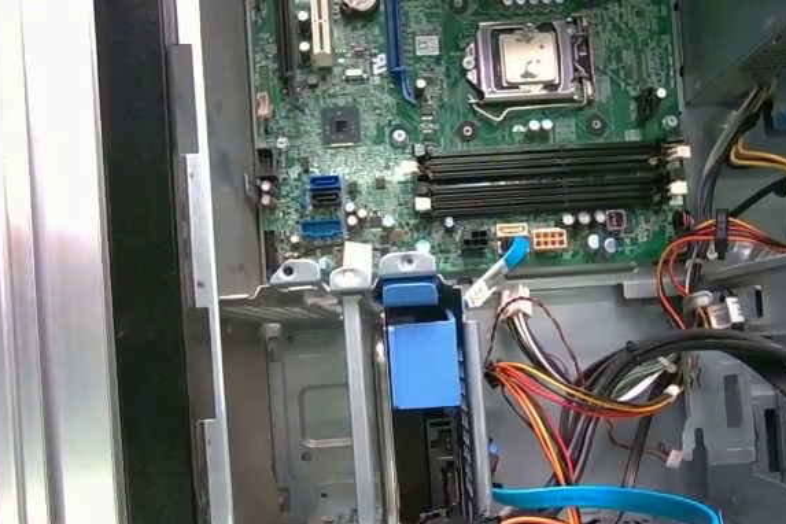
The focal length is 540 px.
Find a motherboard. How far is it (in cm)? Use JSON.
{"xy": [449, 129], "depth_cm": 31.4}
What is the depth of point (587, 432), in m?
0.271
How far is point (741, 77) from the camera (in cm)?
29.8
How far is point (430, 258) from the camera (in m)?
0.167
